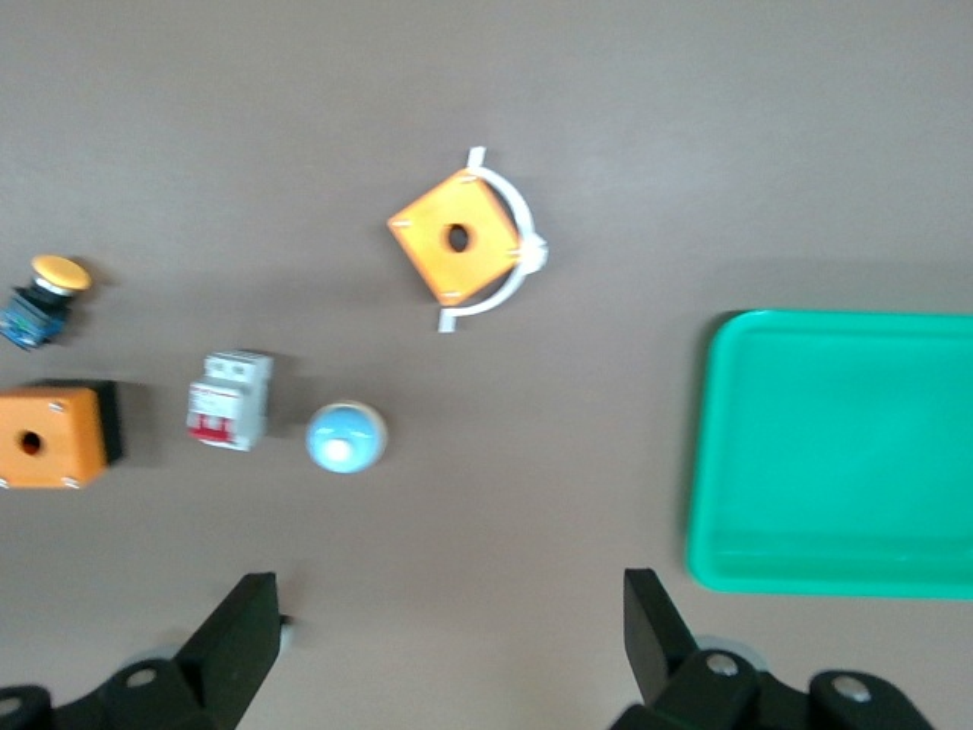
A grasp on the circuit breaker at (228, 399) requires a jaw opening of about 3 inches.
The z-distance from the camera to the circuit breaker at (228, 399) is 19 inches.
